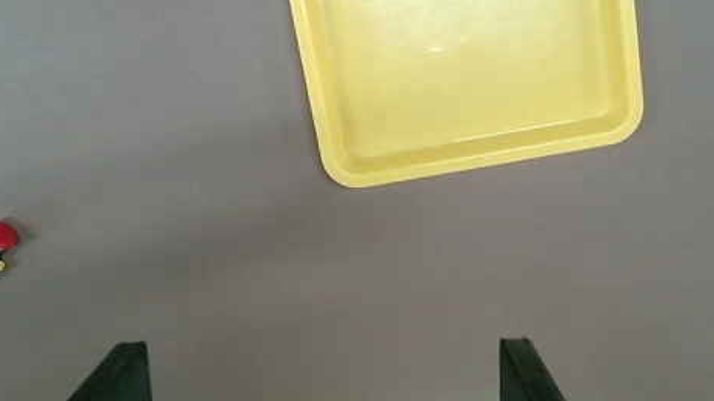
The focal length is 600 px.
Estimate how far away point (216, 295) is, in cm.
67.6
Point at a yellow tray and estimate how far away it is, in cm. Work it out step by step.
Pixel: (465, 28)
Edge pixels: (303, 64), (633, 3)
Apparent size = sqrt((633 - 303)^2 + (64 - 3)^2) = 336 px
Physical size ≈ 33.3 cm
Distance from the camera = focal length * physical size / apparent size = 600 * 33.3 / 336 = 59.5 cm
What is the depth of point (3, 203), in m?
0.656
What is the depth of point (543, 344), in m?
0.685
